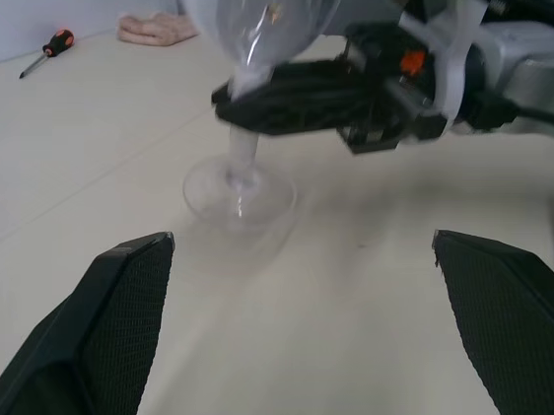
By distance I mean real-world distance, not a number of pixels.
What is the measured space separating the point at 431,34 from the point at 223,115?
0.109 meters

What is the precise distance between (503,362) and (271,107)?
14.0cm

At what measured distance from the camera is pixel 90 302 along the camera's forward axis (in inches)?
2.52

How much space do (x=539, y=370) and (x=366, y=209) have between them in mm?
245

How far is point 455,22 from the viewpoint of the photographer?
17.6 cm

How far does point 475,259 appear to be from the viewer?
84 millimetres

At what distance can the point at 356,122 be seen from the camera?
7.74 inches

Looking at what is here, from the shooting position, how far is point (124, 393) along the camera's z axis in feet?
0.224

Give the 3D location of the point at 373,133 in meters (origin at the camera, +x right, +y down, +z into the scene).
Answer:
(0.050, -0.038, 0.203)

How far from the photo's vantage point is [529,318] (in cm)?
6.7

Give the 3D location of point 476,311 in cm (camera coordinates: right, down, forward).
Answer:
(4.3, 2.3, 8.3)

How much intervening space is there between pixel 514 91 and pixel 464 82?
3.0 cm

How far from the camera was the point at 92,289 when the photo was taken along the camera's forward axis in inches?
2.63

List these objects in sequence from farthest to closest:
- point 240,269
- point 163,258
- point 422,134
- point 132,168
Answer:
point 132,168
point 240,269
point 422,134
point 163,258

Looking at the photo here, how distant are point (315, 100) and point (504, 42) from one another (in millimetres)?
101

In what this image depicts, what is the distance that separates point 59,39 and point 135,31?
12.3 centimetres

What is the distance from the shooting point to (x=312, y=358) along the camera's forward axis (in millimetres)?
206

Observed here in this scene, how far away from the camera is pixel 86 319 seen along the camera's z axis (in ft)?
0.199

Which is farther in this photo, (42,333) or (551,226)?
(551,226)

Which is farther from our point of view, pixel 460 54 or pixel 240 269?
pixel 240 269

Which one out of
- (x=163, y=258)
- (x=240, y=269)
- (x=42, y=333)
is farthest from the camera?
(x=240, y=269)

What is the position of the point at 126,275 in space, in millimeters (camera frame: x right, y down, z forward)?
(-28, 13, 72)
